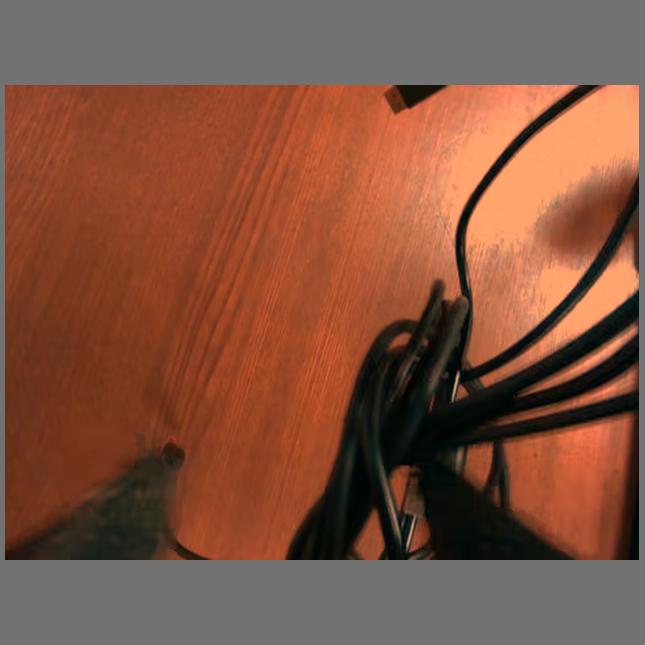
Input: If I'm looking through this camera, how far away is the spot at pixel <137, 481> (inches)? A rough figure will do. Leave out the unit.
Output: 3
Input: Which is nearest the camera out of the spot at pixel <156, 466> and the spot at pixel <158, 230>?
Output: spot at pixel <156, 466>
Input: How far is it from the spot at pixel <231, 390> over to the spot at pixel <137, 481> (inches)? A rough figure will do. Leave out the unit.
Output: 9
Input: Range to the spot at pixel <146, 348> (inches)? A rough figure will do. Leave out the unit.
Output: 12
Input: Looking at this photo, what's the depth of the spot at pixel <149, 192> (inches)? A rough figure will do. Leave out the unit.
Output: 13
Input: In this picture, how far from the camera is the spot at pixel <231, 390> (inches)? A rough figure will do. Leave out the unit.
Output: 12
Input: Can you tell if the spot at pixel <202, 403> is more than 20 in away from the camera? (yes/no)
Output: no
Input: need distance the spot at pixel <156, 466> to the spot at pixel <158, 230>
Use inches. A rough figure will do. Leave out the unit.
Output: 11
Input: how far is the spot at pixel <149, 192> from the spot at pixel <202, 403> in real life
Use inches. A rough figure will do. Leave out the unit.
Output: 7
